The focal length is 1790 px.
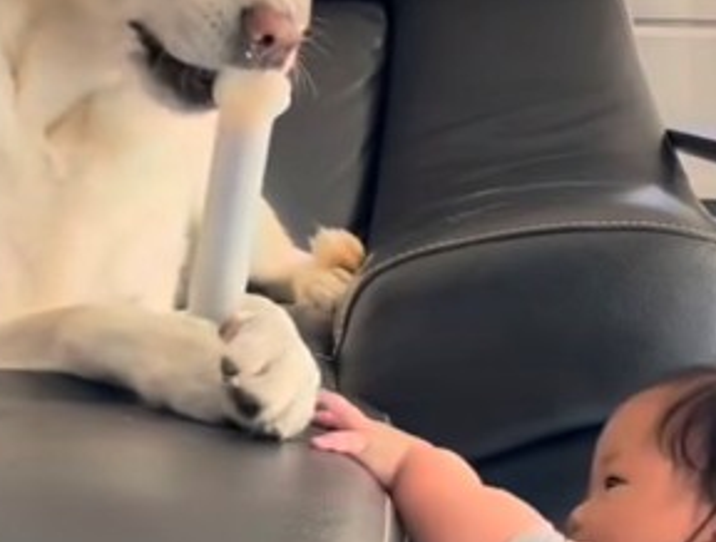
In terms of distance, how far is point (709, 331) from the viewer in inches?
49.0

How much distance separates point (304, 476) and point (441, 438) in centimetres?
32

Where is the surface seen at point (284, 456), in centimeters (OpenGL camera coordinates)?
(-4, -10, -99)

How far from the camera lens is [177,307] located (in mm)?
1527

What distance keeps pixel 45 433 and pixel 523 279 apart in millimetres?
373

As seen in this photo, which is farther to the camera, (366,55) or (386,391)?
(366,55)

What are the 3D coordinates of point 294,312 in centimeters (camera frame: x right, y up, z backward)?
(-5, -4, -154)

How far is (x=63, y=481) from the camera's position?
90 cm

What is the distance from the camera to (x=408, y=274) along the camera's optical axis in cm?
124

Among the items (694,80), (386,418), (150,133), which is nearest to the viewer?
(386,418)

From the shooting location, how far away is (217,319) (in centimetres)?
125

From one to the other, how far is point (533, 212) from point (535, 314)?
0.10 metres

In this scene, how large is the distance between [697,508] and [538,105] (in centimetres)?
66

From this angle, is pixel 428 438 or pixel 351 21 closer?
pixel 428 438

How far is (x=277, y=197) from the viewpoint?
183cm

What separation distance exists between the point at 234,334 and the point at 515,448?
284 mm

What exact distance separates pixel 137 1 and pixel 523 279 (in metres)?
0.36

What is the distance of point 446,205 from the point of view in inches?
56.9

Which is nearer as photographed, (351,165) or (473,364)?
(473,364)

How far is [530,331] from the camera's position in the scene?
1.22 metres

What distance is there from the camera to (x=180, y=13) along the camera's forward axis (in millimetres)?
1317

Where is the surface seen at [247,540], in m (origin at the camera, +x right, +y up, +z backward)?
(-0.05, -0.13, -0.84)

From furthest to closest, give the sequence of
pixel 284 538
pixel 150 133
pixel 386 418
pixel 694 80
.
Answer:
pixel 694 80 > pixel 150 133 > pixel 386 418 > pixel 284 538
